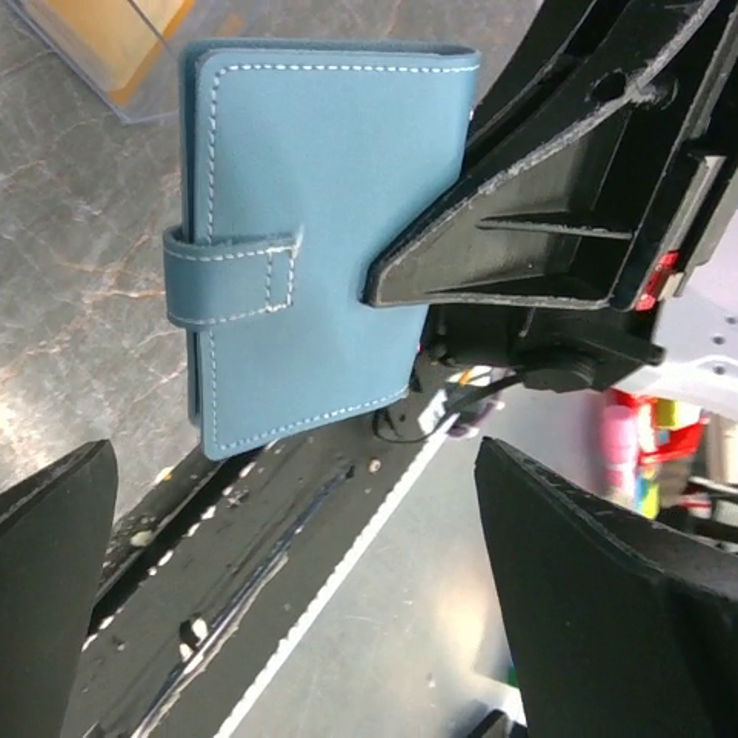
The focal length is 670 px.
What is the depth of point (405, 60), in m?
0.15
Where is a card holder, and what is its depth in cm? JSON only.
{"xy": [323, 122], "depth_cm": 15.1}
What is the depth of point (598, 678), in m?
0.09
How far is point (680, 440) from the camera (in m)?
0.83
